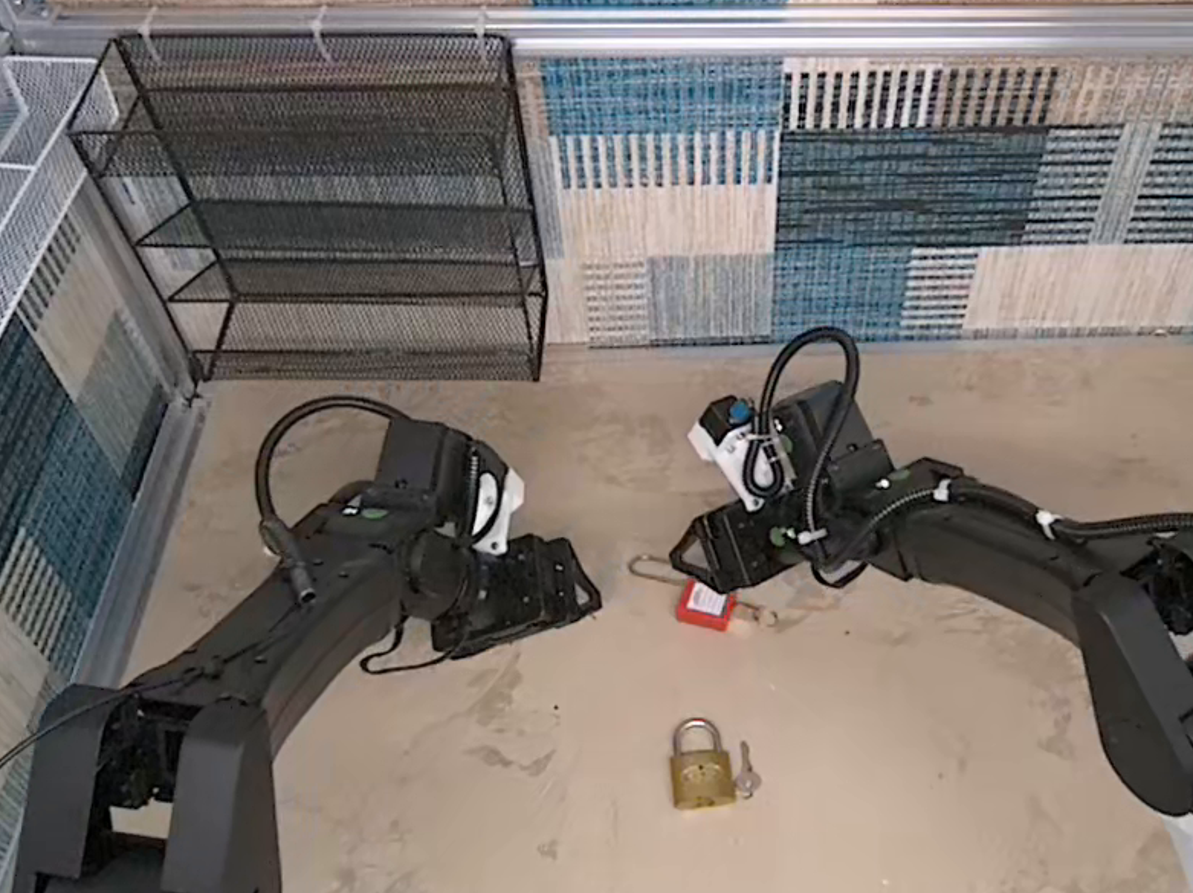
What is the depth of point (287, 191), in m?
1.115
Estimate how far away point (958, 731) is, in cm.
94.9
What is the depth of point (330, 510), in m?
0.698
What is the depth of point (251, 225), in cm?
113.8
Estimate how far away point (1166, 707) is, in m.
0.581
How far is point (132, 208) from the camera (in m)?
1.117
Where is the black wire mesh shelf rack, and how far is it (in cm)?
(304, 205), 112.7 cm
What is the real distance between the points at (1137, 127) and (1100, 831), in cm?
64.5
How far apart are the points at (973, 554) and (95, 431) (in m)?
0.844
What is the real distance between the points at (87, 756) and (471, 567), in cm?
33.9
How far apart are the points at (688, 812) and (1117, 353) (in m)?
0.704
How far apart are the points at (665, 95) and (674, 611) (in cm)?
46.7
